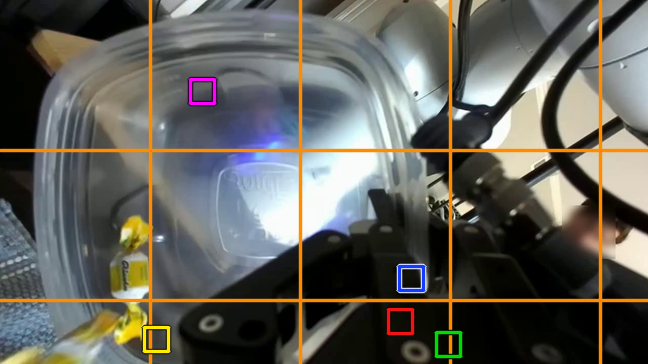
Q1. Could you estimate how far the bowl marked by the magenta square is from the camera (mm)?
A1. 207 mm

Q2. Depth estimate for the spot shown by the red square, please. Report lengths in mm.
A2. 77 mm

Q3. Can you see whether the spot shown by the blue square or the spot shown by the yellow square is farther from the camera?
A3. The spot shown by the yellow square

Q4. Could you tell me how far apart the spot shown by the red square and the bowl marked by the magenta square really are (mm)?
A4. 174 mm

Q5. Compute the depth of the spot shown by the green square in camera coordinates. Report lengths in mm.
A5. 81 mm

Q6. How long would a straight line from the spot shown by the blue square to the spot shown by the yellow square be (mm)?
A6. 169 mm

